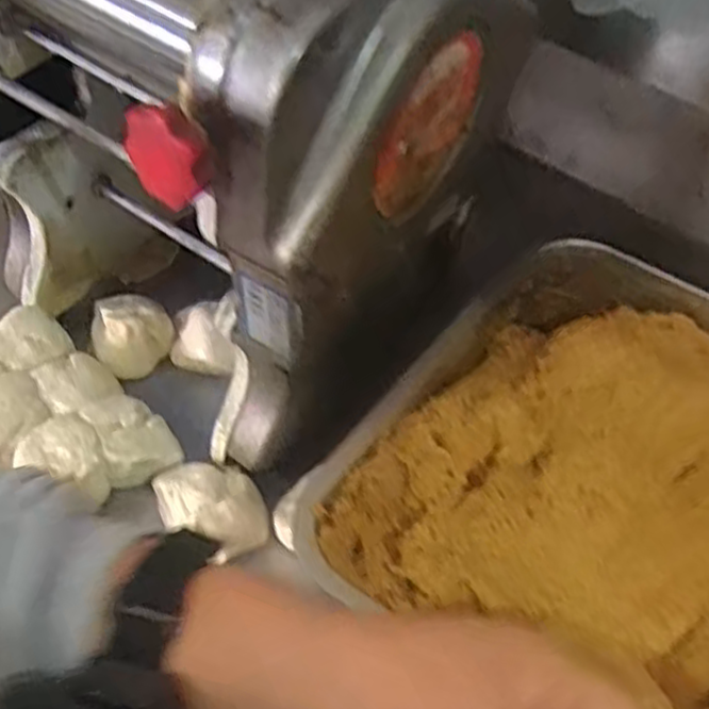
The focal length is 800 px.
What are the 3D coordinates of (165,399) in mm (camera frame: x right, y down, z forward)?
(-165, 39, 684)

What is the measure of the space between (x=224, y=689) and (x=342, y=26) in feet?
0.94

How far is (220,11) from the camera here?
371mm

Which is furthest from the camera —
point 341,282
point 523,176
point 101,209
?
point 523,176

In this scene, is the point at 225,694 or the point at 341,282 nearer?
the point at 225,694

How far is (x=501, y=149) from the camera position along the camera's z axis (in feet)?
3.11

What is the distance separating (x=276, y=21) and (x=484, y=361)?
30.2 centimetres

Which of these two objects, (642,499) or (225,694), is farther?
(642,499)

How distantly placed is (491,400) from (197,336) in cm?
25.5

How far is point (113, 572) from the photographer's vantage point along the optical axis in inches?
10.49

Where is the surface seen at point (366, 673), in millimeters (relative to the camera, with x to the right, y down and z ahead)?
(4, 102, 246)

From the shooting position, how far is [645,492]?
0.53 meters

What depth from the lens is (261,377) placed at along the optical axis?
542 mm

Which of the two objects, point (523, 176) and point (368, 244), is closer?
point (368, 244)

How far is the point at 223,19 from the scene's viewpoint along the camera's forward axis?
0.37 meters

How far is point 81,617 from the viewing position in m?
0.26

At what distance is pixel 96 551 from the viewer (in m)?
0.27

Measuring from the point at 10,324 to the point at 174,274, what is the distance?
0.19 meters

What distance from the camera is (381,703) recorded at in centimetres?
24.6

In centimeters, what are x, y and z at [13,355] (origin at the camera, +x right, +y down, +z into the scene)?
(-27.0, -0.1, 60.7)

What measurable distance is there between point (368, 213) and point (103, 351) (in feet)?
1.02

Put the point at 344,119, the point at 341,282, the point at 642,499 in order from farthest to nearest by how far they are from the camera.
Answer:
the point at 642,499
the point at 341,282
the point at 344,119

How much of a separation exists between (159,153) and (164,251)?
39.1cm
